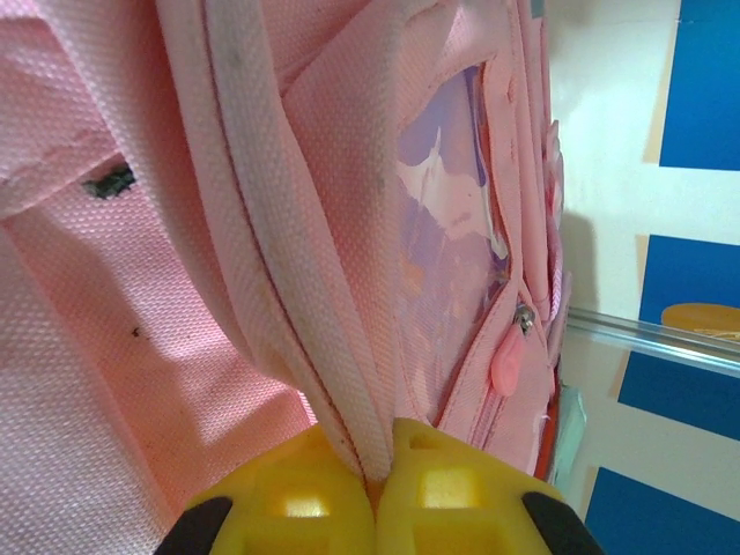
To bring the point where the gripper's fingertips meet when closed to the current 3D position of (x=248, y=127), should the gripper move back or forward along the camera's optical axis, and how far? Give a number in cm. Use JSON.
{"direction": "back", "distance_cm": 2.0}

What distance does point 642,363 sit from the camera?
76.7 cm

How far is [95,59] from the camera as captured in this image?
0.072 metres

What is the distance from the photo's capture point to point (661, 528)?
0.651 m

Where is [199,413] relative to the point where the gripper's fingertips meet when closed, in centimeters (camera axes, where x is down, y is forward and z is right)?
(-0.1, 1.8, -4.4)

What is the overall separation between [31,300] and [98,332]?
1.6 centimetres

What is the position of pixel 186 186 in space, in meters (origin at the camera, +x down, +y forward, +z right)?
(-0.017, 0.086, -0.035)

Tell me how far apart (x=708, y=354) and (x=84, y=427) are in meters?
0.871

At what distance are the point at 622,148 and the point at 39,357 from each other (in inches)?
21.67

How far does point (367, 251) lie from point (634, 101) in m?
0.458

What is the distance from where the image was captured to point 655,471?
2.253ft

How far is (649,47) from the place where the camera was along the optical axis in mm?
390

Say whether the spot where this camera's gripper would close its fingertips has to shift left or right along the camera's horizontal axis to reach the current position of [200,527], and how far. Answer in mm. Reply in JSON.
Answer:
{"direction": "left", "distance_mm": 23}

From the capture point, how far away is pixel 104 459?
0.294 ft

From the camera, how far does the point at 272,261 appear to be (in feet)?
0.258

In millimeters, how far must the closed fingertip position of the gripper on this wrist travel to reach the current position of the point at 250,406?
42

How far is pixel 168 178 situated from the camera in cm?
8.4

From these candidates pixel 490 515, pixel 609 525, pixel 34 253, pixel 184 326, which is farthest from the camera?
pixel 609 525

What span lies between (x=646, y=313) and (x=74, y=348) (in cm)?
83.2

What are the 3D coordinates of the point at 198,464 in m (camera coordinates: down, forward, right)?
(0.047, 0.112, -0.043)

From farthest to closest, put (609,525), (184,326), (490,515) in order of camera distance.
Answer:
1. (609,525)
2. (184,326)
3. (490,515)

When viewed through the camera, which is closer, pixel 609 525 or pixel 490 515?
pixel 490 515

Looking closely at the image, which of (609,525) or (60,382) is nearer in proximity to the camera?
(60,382)

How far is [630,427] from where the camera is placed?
2.389 ft

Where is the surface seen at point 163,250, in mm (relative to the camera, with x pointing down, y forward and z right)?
(-5, 94, -43)

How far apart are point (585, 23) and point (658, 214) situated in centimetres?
26.5

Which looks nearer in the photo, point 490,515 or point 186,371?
point 490,515
